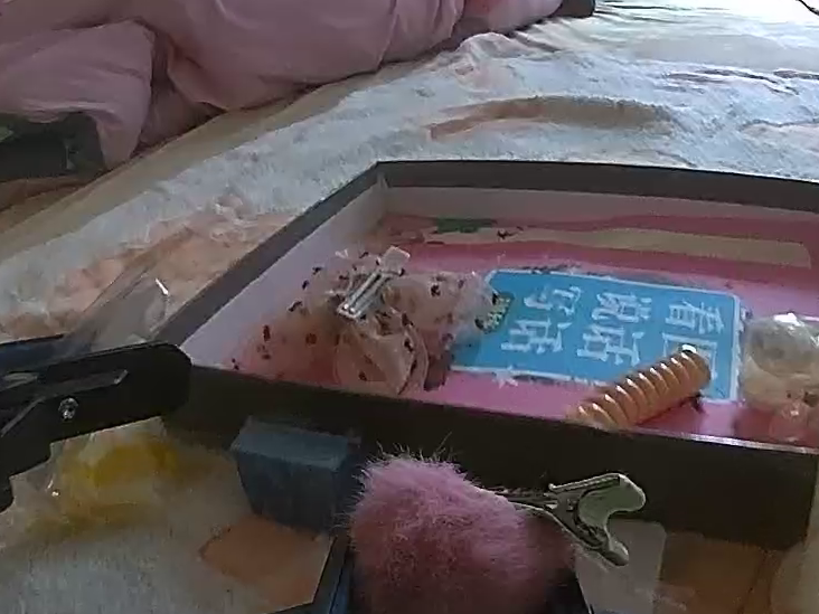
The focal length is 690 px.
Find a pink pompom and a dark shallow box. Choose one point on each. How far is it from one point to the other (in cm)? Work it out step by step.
Pink pompom: at (457, 572), depth ~ 10.1 cm
Dark shallow box: at (749, 491), depth ~ 17.7 cm
Difference across the image ~ 8.2 cm
Depth difference = 17.7 - 10.1 = 7.6 cm
Distance = sqrt(difference across the image**2 + depth difference**2) = sqrt(8.2**2 + 7.6**2) = 11.2 cm
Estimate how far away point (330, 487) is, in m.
0.20
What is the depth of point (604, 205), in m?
0.37
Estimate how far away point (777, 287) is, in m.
0.30
